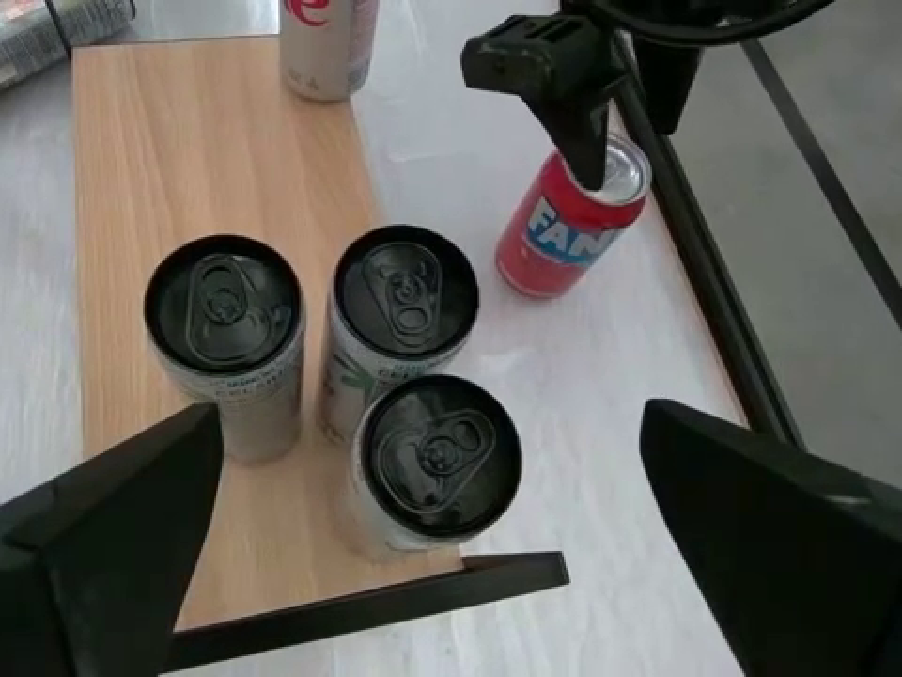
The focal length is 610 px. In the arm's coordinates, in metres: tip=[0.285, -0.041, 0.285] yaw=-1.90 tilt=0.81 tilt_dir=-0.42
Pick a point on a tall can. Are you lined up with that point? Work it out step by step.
Tall can: at (403, 307)
Where the gripper would land, going straight down: (377, 528)
Offset right in the image ~ 0.008 m
Offset up in the image ~ 0.076 m
Image right, in the arm's axes = (cos(yaw), sin(yaw)) = (cos(-1.90), sin(-1.90)) = (-0.323, -0.946)
Image up, in the arm's axes = (-sin(yaw), cos(yaw)) = (0.946, -0.323)
Move = offset right * image right + offset up * image up = 0.008 * (-0.323, -0.946) + 0.076 * (0.946, -0.323) = (0.069, -0.032) m
Goal = tip + move = (0.285, -0.041) + (0.069, -0.032) = (0.354, -0.073) m
Length of the move = sqrt(0.069**2 + (-0.032)**2) = 0.076 m
Lined up (within 0.02 m)? 0.076 >= 0.02, so no
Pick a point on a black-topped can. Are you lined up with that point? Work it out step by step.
Black-topped can: at (222, 292)
Where the gripper would land, going straight down: (377, 528)
Offset right in the image ~ -0.056 m
Offset up in the image ~ 0.077 m
Image right, in the arm's axes = (cos(yaw), sin(yaw)) = (cos(-1.90), sin(-1.90)) = (-0.323, -0.946)
Image up, in the arm's axes = (-sin(yaw), cos(yaw)) = (0.946, -0.323)
Move = offset right * image right + offset up * image up = -0.056 * (-0.323, -0.946) + 0.077 * (0.946, -0.323) = (0.091, 0.028) m
Goal = tip + move = (0.285, -0.041) + (0.091, 0.028) = (0.376, -0.013) m
Length of the move = sqrt(0.091**2 + 0.028**2) = 0.095 m
Lined up (within 0.02 m)? 0.095 >= 0.02, so no
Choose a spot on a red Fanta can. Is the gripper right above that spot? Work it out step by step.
Red Fanta can: at (570, 219)
Where the gripper would land, going straight down: (377, 528)
Offset right in the image ~ 0.124 m
Offset up in the image ~ 0.191 m
Image right, in the arm's axes = (cos(yaw), sin(yaw)) = (cos(-1.90), sin(-1.90)) = (-0.323, -0.946)
Image up, in the arm's axes = (-sin(yaw), cos(yaw)) = (0.946, -0.323)
Move = offset right * image right + offset up * image up = 0.124 * (-0.323, -0.946) + 0.191 * (0.946, -0.323) = (0.141, -0.179) m
Goal = tip + move = (0.285, -0.041) + (0.141, -0.179) = (0.426, -0.220) m
Length of the move = sqrt(0.141**2 + (-0.179)**2) = 0.228 m
Lined up (within 0.02 m)? 0.228 >= 0.02, so no
